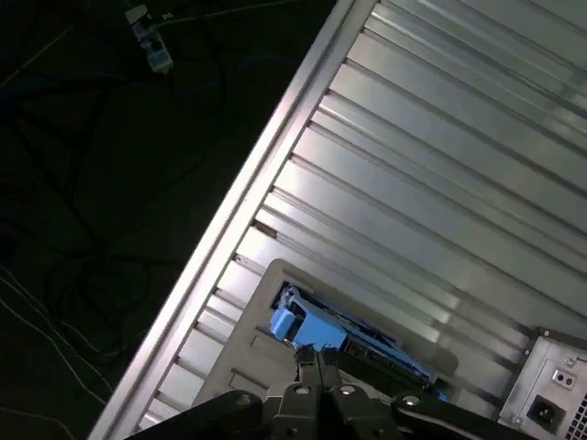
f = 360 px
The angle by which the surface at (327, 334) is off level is 6°.
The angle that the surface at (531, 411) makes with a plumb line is 1°.
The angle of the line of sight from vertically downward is 4°.
